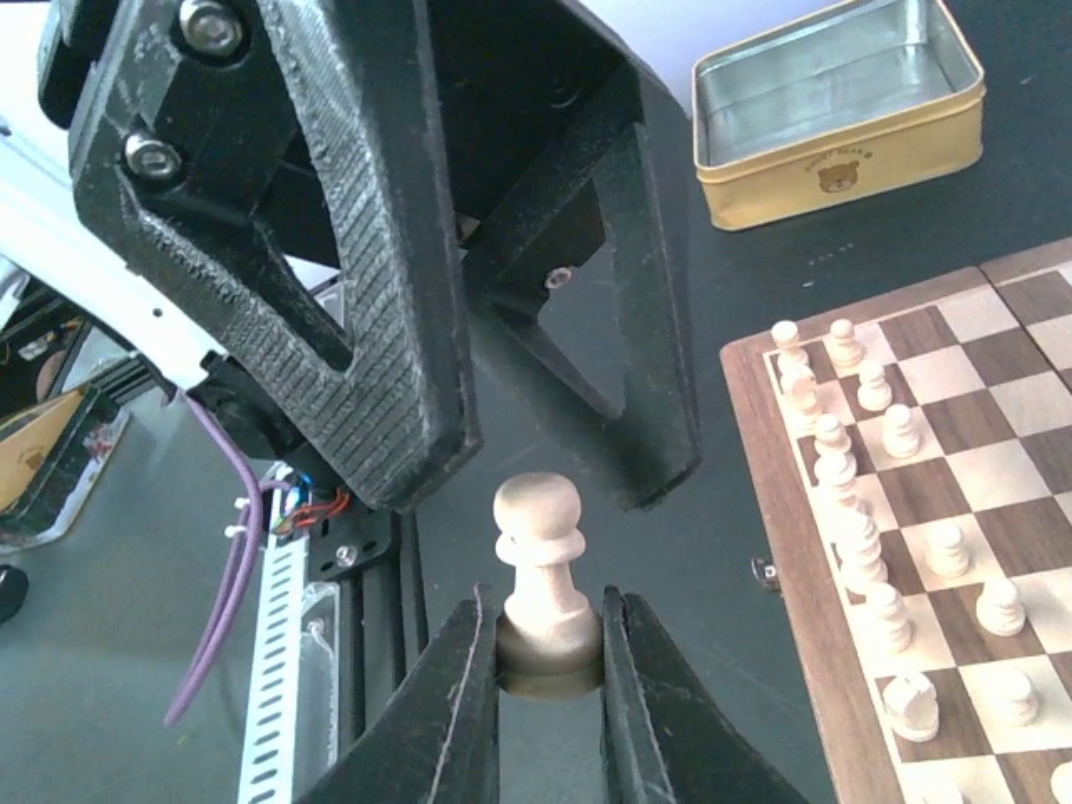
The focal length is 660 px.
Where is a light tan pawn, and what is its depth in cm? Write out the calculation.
Location: (548, 623)
Edge pixels: (545, 474), (550, 695)
Span in the image = √((550 - 545)² + (695 - 474)²) = 221 px
Real span ≈ 3.0 cm
Depth = focal length · real span / span in the image = 660 · 3.0 / 221 = 9.0 cm
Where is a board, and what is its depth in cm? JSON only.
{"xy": [974, 342], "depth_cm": 32.7}
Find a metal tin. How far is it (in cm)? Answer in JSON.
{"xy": [855, 101], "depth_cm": 53.6}
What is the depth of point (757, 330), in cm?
42.8
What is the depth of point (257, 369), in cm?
8.8
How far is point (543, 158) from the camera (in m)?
0.134
